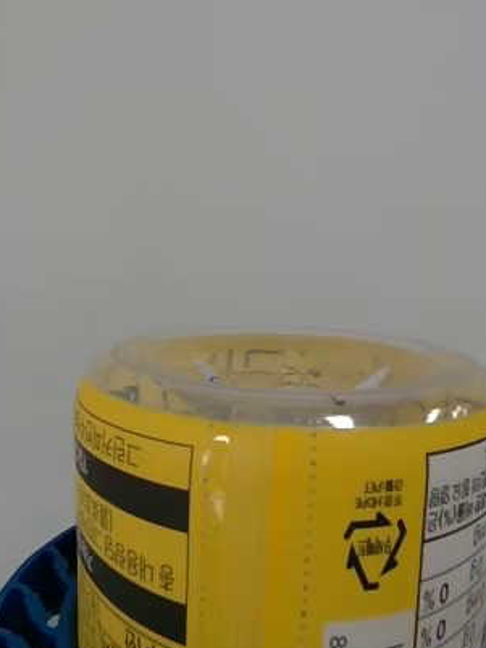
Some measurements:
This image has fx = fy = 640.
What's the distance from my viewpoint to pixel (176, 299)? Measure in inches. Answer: approximately 15.1 inches
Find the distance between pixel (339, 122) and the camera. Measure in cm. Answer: approximately 38.7 centimetres
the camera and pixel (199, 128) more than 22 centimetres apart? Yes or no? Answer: yes
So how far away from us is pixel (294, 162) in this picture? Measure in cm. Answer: approximately 38.4 centimetres
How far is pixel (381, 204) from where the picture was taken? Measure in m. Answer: approximately 0.419 metres
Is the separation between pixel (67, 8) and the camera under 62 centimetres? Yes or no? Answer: yes
